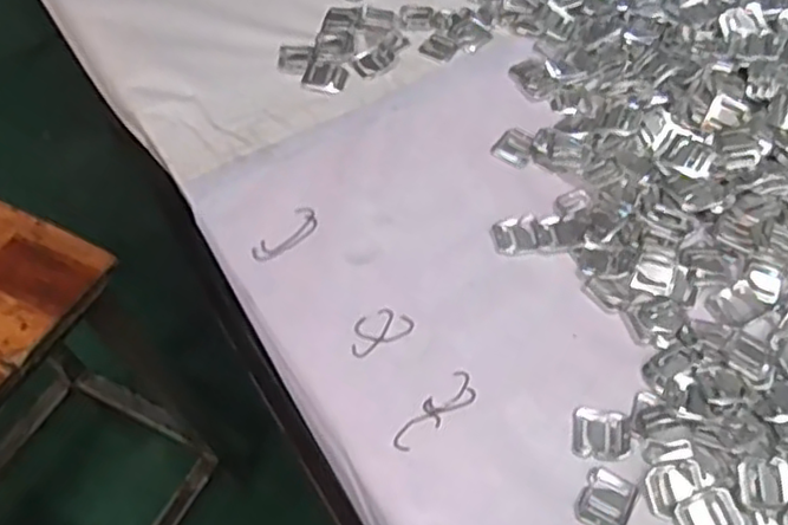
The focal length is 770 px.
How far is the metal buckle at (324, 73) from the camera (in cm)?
66.5
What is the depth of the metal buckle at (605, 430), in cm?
48.1
